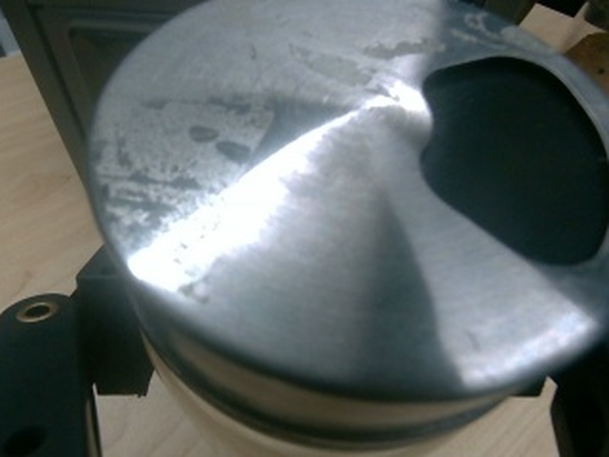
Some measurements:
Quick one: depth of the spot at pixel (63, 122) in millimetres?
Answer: 196
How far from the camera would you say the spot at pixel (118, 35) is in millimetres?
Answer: 156
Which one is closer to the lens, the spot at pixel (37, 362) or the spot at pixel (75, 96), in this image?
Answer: spot at pixel (37, 362)
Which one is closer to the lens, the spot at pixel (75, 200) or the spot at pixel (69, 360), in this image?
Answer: spot at pixel (69, 360)
